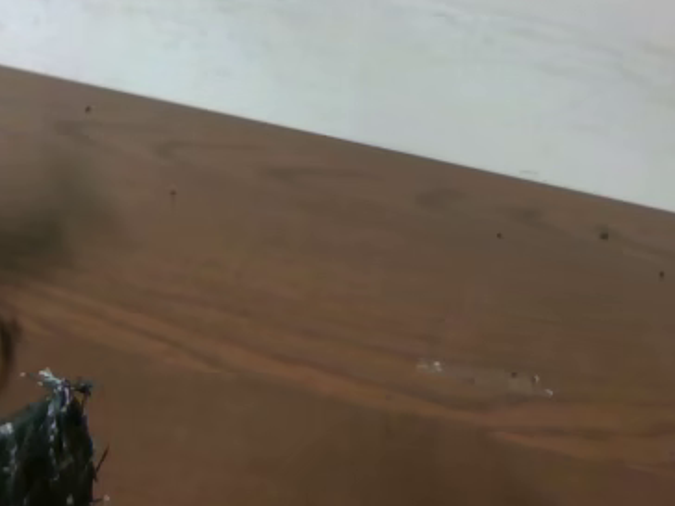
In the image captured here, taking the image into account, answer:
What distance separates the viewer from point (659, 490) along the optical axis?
30.3 centimetres

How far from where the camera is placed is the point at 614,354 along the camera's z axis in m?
0.390

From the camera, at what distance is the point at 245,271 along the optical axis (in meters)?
0.425

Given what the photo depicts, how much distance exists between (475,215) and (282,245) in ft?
0.591

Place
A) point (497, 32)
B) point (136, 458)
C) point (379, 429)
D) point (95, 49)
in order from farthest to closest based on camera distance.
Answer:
point (95, 49) > point (497, 32) > point (379, 429) > point (136, 458)

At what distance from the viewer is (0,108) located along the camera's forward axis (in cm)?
60.6

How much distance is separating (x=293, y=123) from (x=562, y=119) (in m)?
0.273

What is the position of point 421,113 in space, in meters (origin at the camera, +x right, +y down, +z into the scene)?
(0.086, -0.140, 0.598)

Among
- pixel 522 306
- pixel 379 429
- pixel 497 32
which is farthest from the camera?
pixel 497 32

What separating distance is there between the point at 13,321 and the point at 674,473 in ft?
1.238

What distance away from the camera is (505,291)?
1.429 feet

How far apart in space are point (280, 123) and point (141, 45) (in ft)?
0.524

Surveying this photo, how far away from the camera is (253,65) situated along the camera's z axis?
1.992 feet

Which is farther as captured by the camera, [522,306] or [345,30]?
[345,30]

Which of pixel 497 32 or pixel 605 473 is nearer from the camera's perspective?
pixel 605 473

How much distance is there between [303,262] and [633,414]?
23.7 centimetres

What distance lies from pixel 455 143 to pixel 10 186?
15.74 inches

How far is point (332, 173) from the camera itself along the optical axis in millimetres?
567

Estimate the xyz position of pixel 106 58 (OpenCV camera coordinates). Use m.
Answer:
(-0.238, -0.203, 0.634)

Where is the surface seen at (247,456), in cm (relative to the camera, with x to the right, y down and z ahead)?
(-4.3, 9.8, 29.9)

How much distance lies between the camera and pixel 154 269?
0.417m

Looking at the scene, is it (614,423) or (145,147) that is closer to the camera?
(614,423)

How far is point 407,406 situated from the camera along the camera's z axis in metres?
0.335
